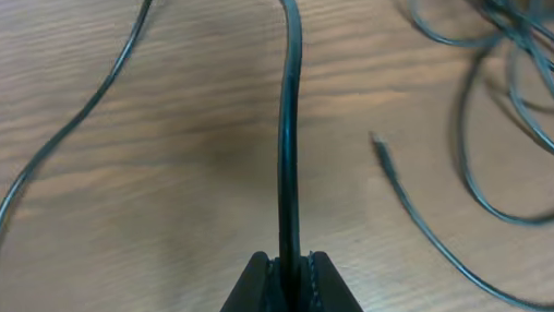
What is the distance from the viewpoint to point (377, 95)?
267 mm

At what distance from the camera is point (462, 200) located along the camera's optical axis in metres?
0.248

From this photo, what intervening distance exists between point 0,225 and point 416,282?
0.889 ft

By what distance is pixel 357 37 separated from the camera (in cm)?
28.0

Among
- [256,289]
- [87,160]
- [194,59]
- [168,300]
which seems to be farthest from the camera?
[194,59]

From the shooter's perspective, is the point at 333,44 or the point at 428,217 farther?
the point at 333,44

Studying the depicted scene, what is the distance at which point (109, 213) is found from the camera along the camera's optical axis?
9.28 inches

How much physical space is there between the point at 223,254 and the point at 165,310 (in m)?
0.047

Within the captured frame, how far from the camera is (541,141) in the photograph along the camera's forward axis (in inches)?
10.36

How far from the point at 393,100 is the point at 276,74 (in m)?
0.091

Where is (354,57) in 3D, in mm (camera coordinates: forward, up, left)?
(275, 78, -61)

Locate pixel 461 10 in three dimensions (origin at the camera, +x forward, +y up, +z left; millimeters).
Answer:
(292, 125, -158)

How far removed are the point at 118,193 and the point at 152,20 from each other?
13.5 cm

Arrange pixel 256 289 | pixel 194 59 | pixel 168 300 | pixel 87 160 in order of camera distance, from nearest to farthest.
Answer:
pixel 256 289, pixel 168 300, pixel 87 160, pixel 194 59

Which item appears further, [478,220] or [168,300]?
[478,220]

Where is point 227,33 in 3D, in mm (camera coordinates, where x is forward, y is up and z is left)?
(275, 96, 38)

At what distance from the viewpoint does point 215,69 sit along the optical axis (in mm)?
266

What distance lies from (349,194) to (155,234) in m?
0.132

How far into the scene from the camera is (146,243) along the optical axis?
23.2 cm

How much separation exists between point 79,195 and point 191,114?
0.091 metres

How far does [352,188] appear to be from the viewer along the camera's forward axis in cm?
24.7

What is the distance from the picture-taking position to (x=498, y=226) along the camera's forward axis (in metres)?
0.244
